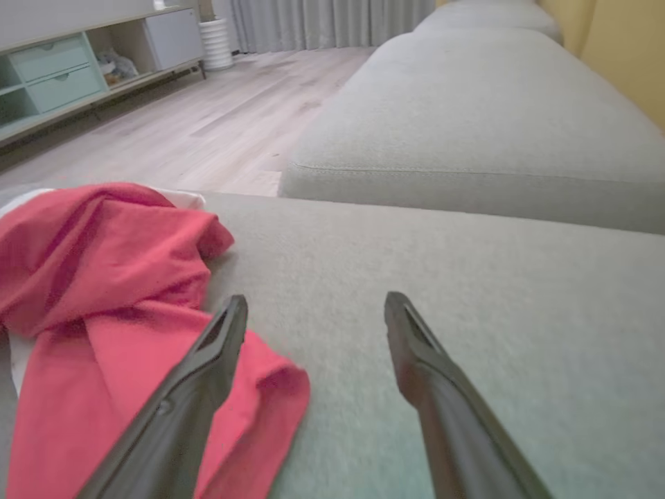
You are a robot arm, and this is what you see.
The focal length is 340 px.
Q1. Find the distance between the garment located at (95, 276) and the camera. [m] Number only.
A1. 0.181

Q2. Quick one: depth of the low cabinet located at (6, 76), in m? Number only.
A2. 1.591

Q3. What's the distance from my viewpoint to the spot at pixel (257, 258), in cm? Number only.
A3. 25.8

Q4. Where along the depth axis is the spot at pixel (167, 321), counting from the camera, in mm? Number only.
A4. 182

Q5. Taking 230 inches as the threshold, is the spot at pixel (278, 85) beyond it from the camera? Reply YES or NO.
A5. NO.

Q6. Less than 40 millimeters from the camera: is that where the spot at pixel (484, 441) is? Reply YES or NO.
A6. NO.

